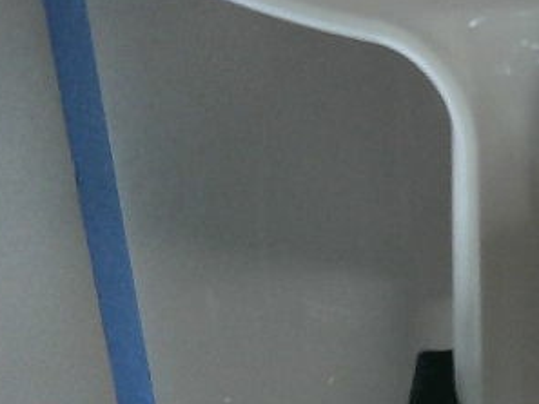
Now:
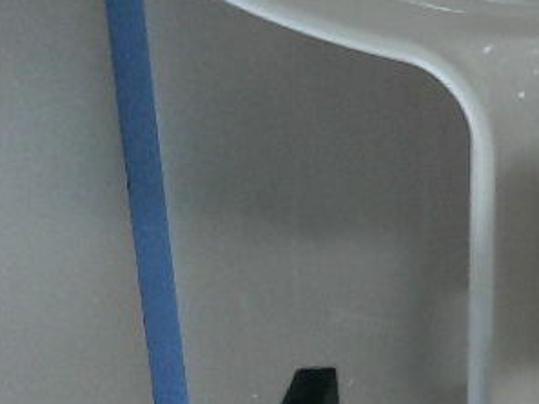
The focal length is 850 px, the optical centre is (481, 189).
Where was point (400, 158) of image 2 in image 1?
[376, 142]
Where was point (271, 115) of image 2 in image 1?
[231, 97]
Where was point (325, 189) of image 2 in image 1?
[295, 178]
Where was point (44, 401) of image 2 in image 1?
out of view
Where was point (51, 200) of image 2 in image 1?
out of view
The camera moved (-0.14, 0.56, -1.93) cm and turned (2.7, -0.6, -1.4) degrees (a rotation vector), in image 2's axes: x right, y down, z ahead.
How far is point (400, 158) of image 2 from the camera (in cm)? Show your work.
Same point in image 1: (376, 142)
Lens distortion: small
Corrected for the turn = (376, 142) rotated by (-2.7, 0.6, 1.4) degrees = (386, 180)
Disparity in y = 180 - 158 = 22 px
Pixels from centre = 180 - 189 = -9 px
Depth = (focal length · move down - pixels from centre · move ahead) / disparity = (850 · 0.56 - (-9) · (-1.93)) / 22 = (476 - 17.37) / 22 = 458.63 / 22 = 20.8 cm
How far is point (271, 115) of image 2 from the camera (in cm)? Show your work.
Same point in image 1: (231, 97)
Lens distortion: small
Corrected for the turn = (231, 97) rotated by (-2.7, 0.6, 1.4) degrees = (243, 132)
Disparity in x = 243 - 271 = -28 px
Pixels from centre = 243 - 481 = -238 px
Depth = (focal length · move right - pixels from centre · move ahead) / disparity = (850 · (-0.14) - (-238) · (-1.93)) / (-28) = (-119 - 459.34) / (-28) = -578.34 / (-28) = 20.7 cm
